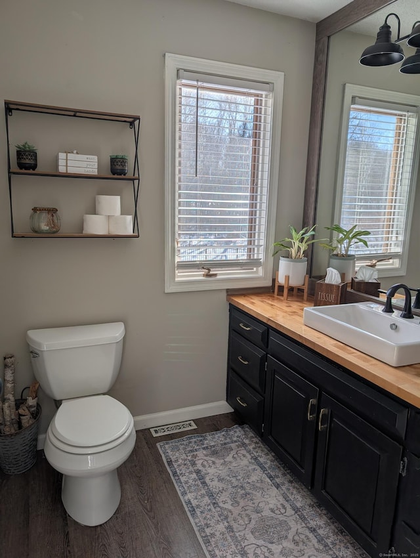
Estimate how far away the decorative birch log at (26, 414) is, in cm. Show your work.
Edges: (20, 405), (30, 425)
Actual size ≈ 11.9 cm
Apparent size = √((30 - 20)² + (425 - 405)²) = 22 px
Focal length ≈ 400 px
Depth = focal length × actual size / apparent size = 400 × 11.9 / 22 = 216.4 cm
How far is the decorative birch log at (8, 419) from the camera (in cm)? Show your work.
Edges: (8, 399), (10, 434)
Actual size ≈ 18.5 cm
Apparent size = √((10 - 8)² + (434 - 399)²) = 35 px
Depth = focal length × actual size / apparent size = 400 × 18.5 / 35 = 211.4 cm
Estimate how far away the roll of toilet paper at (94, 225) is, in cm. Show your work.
Edges: (83, 224), (108, 224)
Actual size ≈ 13.7 cm
Apparent size = 108 - 83 = 25 px
Depth = focal length × actual size / apparent size = 400 × 13.7 / 25 = 219.2 cm
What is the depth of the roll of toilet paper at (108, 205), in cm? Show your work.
Edges: (95, 205), (120, 205)
Actual size ≈ 13.8 cm
Apparent size = 120 - 95 = 25 px
Depth = focal length × actual size / apparent size = 400 × 13.8 / 25 = 220.8 cm
